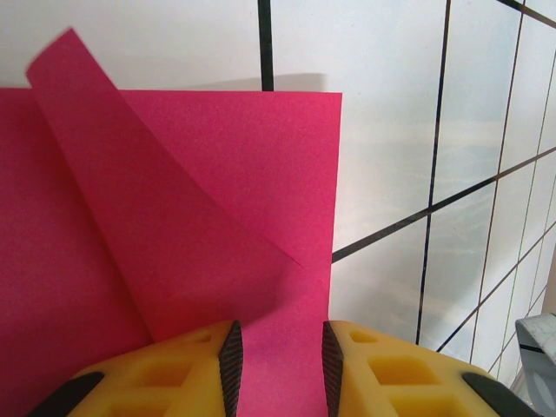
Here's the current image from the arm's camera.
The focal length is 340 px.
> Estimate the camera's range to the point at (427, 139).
About 15.1 centimetres from the camera.
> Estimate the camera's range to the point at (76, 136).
About 6.0 centimetres from the camera.
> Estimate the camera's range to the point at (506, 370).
About 38.9 centimetres from the camera.
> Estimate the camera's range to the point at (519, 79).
About 22.0 centimetres from the camera.
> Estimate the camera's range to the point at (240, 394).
About 9.9 centimetres from the camera.
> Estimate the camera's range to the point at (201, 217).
About 7.9 centimetres from the camera.
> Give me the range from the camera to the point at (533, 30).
About 22.1 centimetres from the camera.
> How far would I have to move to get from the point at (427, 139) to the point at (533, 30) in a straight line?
Estimated: 14.8 centimetres.
